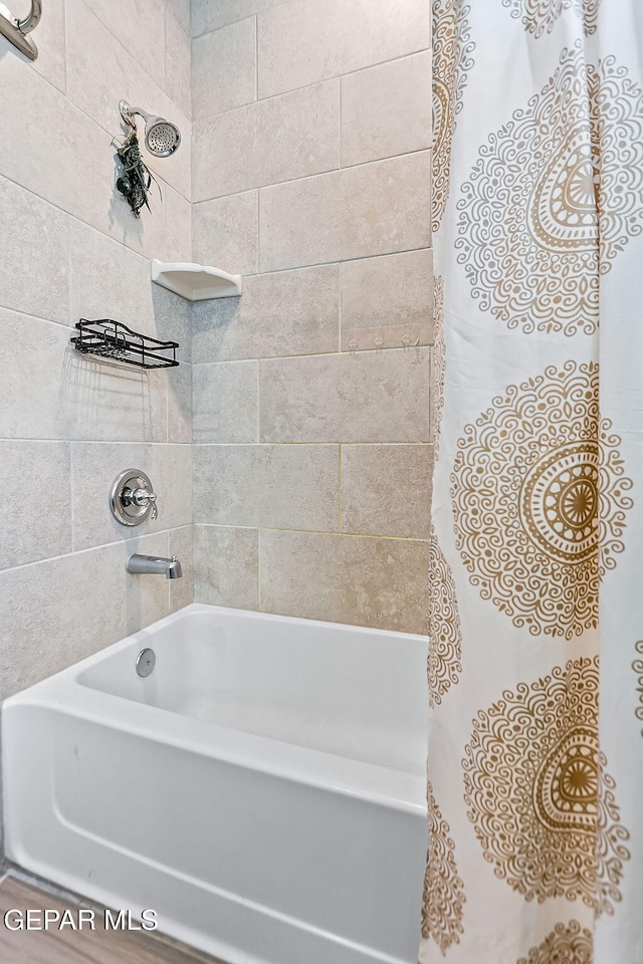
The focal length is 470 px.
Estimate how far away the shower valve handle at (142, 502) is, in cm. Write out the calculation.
Endpoints: (130, 492), (157, 514)
Actual size: about 10.3 cm
Size in the image = sqrt((157 - 130)^2 + (514 - 492)^2) = 35 px
Depth = focal length * actual size / size in the image = 470 * 10.3 / 35 = 138.3 cm
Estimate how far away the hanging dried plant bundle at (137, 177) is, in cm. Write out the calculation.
Endpoints: (123, 141), (149, 211)
Actual size: about 21.4 cm
Size in the image = sqrt((149 - 123)^2 + (211 - 141)^2) = 75 px
Depth = focal length * actual size / size in the image = 470 * 21.4 / 75 = 134.1 cm
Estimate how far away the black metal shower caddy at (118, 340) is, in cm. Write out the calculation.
Endpoints: (70, 336), (179, 363)
Actual size: about 30.6 cm
Size in the image = sqrt((179 - 70)^2 + (363 - 336)^2) = 112 px
Depth = focal length * actual size / size in the image = 470 * 30.6 / 112 = 128.4 cm
